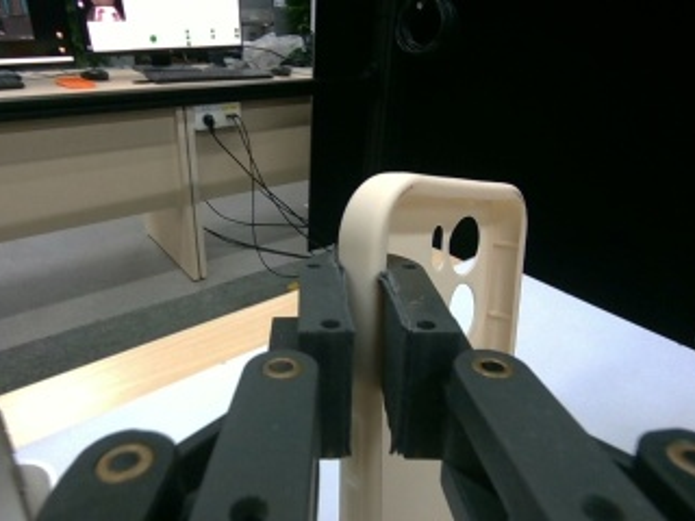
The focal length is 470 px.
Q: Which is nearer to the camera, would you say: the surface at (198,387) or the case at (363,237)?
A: case at (363,237)
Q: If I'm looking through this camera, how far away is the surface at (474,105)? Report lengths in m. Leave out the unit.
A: 1.245
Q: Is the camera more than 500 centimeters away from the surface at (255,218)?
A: No
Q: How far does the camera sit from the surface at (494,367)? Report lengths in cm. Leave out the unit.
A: 7.3
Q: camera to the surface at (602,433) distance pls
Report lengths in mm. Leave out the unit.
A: 396
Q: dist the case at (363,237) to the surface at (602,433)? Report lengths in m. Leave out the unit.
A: 0.382
